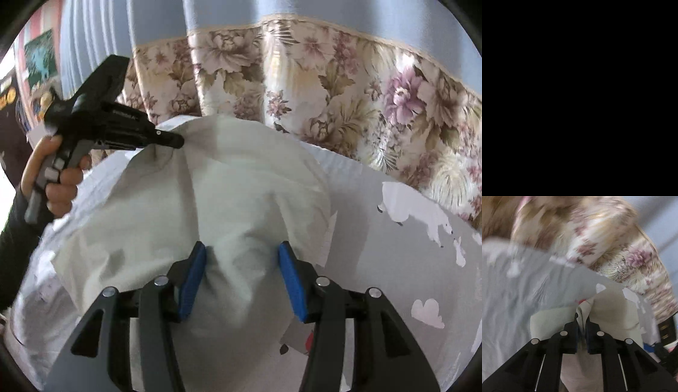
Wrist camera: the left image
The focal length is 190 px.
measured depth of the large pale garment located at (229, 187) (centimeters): 16.0
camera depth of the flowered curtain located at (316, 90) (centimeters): 28.9
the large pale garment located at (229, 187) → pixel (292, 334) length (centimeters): 14.6
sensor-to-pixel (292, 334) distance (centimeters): 12.9
